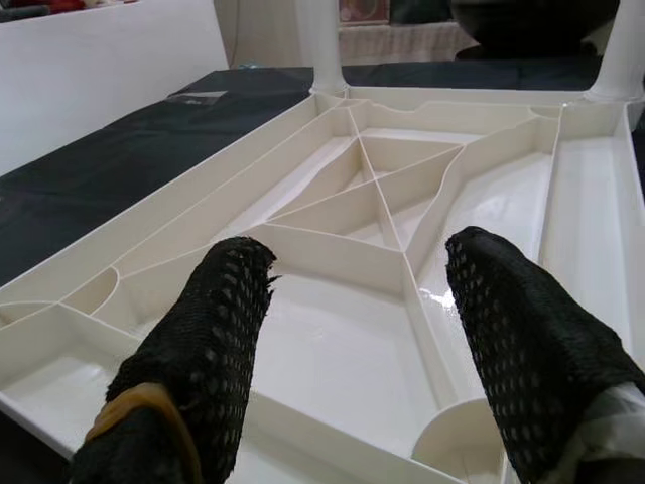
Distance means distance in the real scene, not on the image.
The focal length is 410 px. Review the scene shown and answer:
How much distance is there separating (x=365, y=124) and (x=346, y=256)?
24.7cm

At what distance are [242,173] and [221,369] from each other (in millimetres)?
276

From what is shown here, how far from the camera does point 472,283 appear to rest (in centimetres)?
8.4

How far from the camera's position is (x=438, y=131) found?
0.40 meters

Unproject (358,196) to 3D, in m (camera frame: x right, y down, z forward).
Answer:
(0.022, -0.026, 0.273)

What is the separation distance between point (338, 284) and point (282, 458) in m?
0.10

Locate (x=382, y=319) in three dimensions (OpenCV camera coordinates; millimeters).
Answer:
(30, 43, 210)

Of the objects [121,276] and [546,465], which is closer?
[546,465]

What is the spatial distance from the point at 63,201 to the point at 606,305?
46.5 centimetres

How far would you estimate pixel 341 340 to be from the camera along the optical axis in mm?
205

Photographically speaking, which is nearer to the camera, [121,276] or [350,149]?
[121,276]

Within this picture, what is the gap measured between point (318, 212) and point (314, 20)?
283mm

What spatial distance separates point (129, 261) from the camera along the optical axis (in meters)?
0.25

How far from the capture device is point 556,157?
0.32 m

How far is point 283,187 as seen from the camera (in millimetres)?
351

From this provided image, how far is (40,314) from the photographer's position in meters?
0.21

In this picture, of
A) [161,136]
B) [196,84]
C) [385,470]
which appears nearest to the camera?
[385,470]

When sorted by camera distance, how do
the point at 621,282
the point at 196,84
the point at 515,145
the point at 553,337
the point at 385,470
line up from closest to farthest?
1. the point at 553,337
2. the point at 385,470
3. the point at 621,282
4. the point at 515,145
5. the point at 196,84

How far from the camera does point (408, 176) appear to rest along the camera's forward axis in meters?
0.28

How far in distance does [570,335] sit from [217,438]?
5.5 centimetres

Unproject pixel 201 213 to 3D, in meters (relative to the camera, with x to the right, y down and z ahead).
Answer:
(-0.089, -0.016, 0.294)

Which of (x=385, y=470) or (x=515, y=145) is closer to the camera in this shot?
(x=385, y=470)

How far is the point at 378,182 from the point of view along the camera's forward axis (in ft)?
0.91
